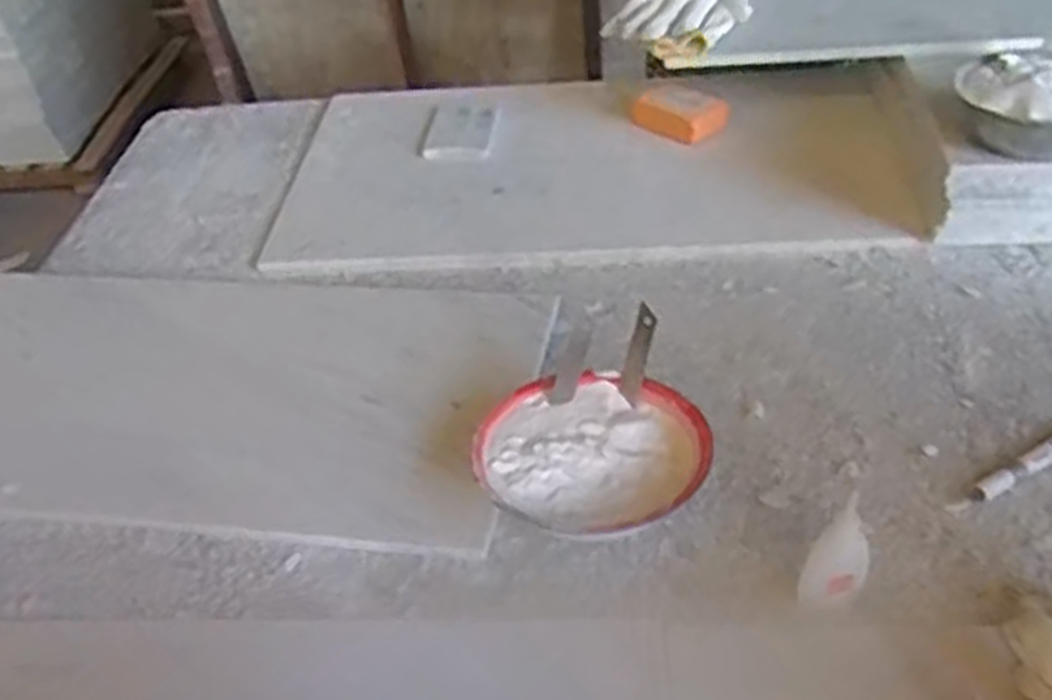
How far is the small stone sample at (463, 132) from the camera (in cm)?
114.9
